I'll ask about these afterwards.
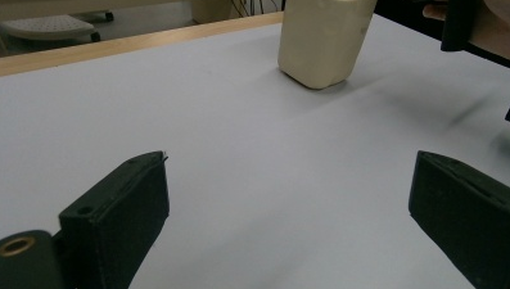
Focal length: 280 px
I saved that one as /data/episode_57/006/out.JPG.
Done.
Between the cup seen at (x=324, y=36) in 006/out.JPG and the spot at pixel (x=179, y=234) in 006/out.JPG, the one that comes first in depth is the spot at pixel (x=179, y=234) in 006/out.JPG.
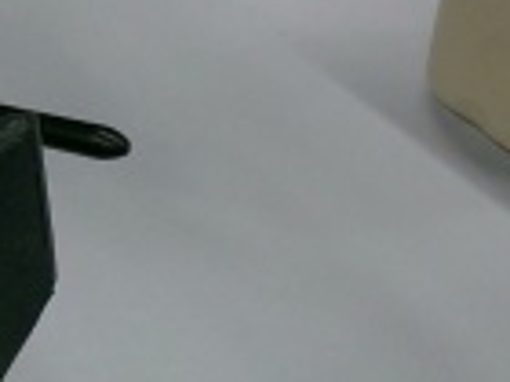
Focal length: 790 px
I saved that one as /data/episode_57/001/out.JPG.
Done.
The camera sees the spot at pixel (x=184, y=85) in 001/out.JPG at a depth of 0.322 m.
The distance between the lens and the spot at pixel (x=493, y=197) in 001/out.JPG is 0.289 m.
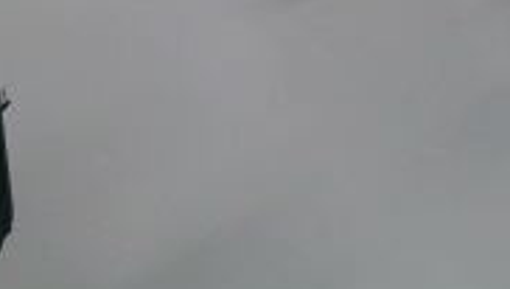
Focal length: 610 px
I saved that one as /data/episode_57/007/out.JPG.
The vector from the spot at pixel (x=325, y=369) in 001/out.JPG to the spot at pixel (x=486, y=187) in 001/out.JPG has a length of 0.095 m.
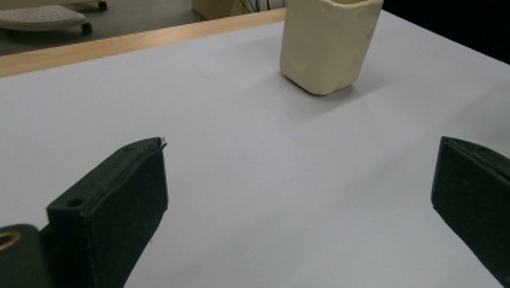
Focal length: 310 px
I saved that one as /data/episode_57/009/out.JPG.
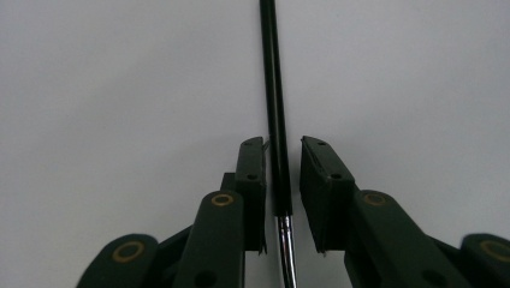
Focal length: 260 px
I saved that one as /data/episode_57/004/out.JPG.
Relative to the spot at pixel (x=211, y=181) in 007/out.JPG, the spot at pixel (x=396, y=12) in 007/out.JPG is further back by 0.088 m.
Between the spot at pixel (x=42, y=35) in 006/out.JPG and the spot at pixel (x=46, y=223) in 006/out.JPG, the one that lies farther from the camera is the spot at pixel (x=42, y=35) in 006/out.JPG.
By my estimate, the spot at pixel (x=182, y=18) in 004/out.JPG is 0.122 m from the camera.
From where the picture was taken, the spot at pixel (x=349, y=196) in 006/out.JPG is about 0.230 m away.
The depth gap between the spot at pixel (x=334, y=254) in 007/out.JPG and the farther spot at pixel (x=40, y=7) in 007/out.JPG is 0.060 m.
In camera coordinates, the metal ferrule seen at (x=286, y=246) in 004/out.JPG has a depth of 0.106 m.
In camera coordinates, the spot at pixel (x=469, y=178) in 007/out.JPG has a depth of 0.247 m.
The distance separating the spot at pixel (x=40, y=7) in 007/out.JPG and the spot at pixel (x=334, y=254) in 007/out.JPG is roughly 0.173 m.
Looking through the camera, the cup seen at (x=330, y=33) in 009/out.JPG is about 0.298 m away.
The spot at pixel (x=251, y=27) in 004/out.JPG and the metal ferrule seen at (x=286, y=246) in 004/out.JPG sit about 0.098 m from each other.
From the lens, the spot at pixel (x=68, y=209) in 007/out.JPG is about 0.208 m away.
